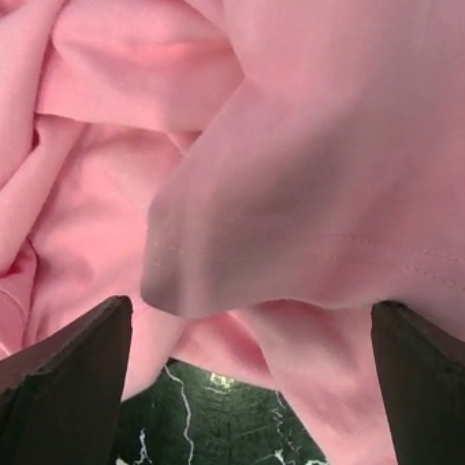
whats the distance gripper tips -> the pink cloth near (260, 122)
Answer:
2 inches.
